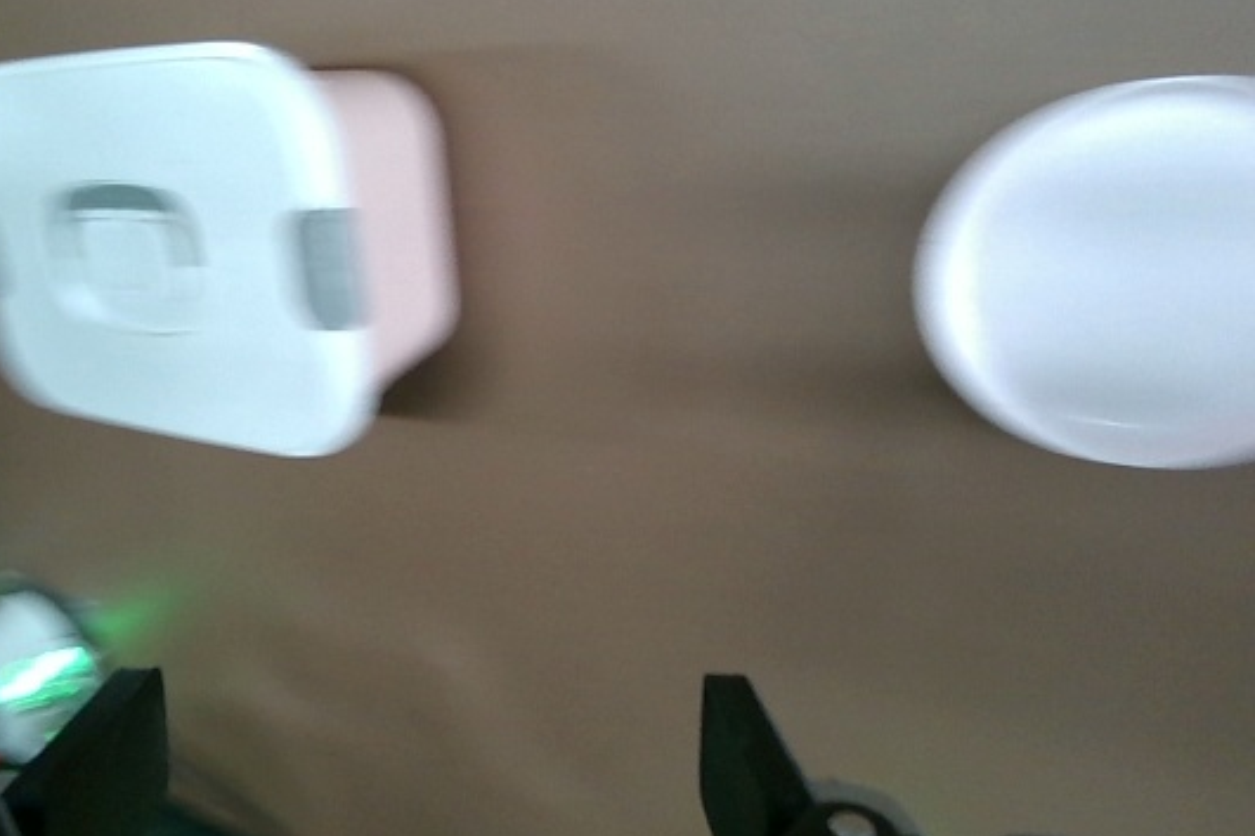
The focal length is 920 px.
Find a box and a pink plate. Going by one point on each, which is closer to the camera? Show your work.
Box: at (166, 239), depth ≈ 54.3 cm
Pink plate: at (1102, 279), depth ≈ 44.2 cm
Comparison: 44.2 < 54.3
Closer to the camera: pink plate
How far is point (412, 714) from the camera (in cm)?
81.7
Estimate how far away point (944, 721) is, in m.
0.561
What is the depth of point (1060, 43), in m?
0.422
